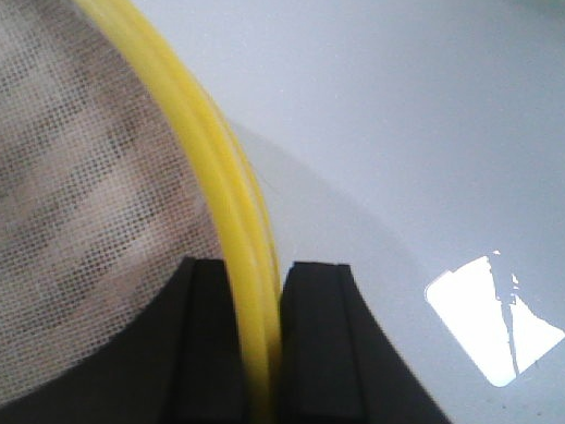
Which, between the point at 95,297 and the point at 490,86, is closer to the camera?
the point at 95,297

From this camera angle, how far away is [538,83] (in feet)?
0.805

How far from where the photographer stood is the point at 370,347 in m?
0.088

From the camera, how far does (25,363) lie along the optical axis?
145 mm

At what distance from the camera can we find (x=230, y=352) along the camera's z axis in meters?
0.085

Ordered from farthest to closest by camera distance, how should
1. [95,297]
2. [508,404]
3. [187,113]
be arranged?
[508,404] > [95,297] > [187,113]

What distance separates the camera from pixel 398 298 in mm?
237

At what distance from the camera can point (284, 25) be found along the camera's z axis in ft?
0.800

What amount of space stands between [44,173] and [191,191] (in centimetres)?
4.0

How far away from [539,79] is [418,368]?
5.53 inches

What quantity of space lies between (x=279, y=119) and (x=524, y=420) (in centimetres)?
16.5

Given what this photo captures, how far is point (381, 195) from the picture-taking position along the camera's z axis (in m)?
0.240

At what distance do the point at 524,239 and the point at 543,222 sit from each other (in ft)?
0.038

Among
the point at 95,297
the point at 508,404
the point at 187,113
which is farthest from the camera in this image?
the point at 508,404

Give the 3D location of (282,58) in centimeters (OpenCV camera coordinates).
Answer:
(0.0, -7.1, 24.3)

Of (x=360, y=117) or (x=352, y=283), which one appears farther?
(x=360, y=117)

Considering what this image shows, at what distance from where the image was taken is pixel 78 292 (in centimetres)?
14.2

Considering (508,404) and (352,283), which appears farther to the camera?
(508,404)

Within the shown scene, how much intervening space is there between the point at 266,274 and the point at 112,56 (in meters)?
0.076

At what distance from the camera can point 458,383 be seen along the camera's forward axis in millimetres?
235

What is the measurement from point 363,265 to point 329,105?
7.3cm

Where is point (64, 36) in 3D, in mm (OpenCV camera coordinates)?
(-56, -45, 134)

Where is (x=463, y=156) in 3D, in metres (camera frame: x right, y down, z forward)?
(0.081, -0.025, 0.242)
